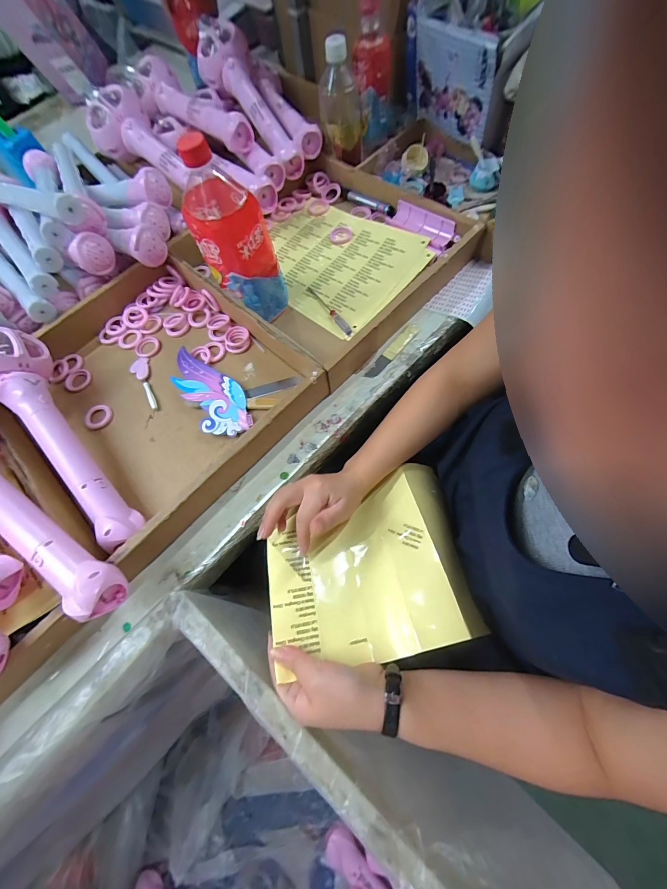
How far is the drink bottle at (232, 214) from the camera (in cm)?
43.2
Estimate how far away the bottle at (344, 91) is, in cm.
57.2
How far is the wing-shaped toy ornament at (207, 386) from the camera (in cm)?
46.7
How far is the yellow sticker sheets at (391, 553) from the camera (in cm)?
39.1
